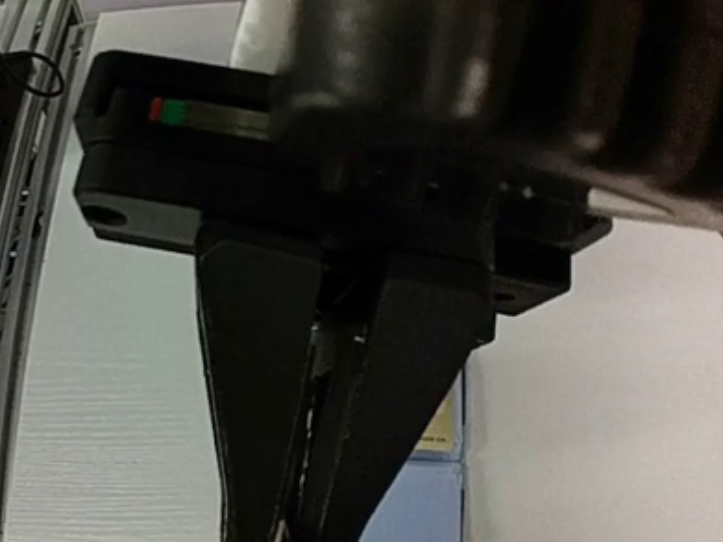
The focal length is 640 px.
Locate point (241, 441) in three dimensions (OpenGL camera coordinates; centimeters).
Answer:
(-1.9, -2.7, -9.8)

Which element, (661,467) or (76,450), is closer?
(76,450)

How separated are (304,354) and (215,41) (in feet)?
1.74

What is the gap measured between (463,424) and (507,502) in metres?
0.06

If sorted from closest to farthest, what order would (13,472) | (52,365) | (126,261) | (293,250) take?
(293,250) < (13,472) < (52,365) < (126,261)

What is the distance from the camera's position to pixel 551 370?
42.2 centimetres

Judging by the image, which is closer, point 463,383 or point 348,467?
point 348,467

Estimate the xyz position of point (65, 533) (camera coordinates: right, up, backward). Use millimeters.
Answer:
(-178, -163, -338)

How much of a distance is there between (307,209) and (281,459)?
0.04m

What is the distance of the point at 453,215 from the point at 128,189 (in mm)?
54

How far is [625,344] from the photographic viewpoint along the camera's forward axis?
43.7 cm

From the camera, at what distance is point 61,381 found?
386 mm

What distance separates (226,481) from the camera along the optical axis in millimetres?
99

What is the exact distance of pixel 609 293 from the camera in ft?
1.50

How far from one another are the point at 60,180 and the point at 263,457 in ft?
1.45

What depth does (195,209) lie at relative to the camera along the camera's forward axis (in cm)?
9.7

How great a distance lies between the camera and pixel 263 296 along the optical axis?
9.8cm

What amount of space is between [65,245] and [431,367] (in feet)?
1.34

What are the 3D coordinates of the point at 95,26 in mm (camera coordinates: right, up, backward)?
(-260, 250, -568)

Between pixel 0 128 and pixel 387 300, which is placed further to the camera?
pixel 0 128

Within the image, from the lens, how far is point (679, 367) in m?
0.43

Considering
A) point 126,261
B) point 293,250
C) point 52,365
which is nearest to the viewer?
point 293,250

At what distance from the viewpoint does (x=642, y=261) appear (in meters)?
0.47
